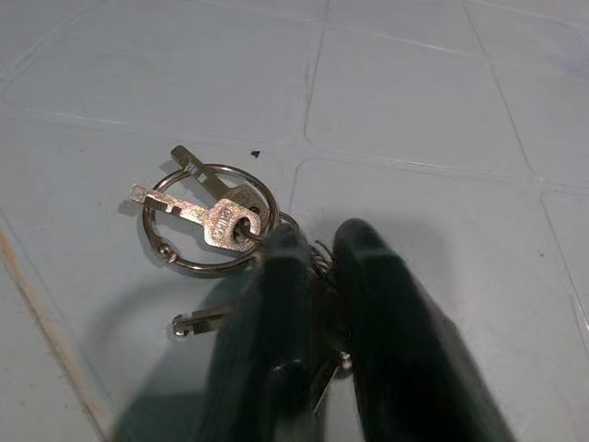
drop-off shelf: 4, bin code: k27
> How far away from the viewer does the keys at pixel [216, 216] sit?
Its depth is about 11.4 cm.
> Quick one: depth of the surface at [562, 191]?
The surface at [562, 191] sits about 17.8 cm away.
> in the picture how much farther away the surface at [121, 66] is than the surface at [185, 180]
Just about 3.2 cm.
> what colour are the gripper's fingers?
black or very dark
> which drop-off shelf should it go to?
shelf 4
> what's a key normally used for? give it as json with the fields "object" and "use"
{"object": "key", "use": "opening and closing locks"}
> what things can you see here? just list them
keys, metal rings, gripper fingers, tiled surface
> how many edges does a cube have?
12 edges
